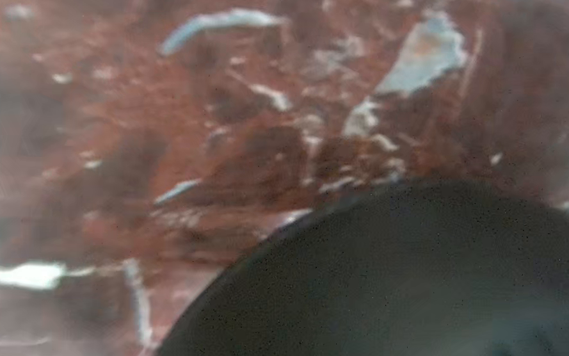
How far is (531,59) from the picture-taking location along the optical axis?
0.07 meters

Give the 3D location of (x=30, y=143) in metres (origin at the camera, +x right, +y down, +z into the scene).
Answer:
(-0.042, -0.005, 0.065)

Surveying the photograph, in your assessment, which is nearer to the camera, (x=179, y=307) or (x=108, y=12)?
(x=108, y=12)

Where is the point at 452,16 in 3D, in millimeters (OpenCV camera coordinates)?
(25, -23, 69)

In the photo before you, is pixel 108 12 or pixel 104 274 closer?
pixel 108 12

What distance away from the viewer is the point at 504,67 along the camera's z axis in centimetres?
7.5

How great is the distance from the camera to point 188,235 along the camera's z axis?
0.264 ft

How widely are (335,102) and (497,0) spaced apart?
0.03m

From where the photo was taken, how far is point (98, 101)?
0.211 feet

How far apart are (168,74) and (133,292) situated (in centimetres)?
4.4

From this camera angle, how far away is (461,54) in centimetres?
7.2

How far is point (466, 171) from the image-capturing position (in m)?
0.09

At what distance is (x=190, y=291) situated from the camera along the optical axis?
0.287ft

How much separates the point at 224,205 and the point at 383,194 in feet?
0.10

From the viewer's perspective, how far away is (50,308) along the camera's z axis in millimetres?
83

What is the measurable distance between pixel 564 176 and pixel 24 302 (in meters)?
0.11

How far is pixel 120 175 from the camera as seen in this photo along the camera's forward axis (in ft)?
0.23

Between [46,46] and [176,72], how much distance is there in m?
0.02

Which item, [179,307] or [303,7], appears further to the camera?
[179,307]

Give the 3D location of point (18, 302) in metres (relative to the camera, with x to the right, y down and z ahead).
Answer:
(-0.054, 0.024, 0.081)
